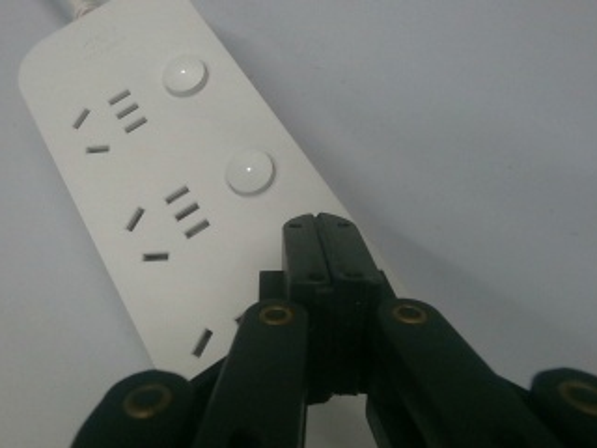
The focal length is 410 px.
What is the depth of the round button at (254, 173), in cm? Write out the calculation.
Actual span ≈ 1.4 cm
Endpoints: (226, 173), (273, 173)
Span in pixels = 273 - 226 = 47 px
Depth = focal length * actual span / span in pixels = 410 * 1.4 / 47 = 12.2 cm
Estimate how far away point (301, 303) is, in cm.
6.7
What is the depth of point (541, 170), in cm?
14.3
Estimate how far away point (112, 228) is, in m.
0.12
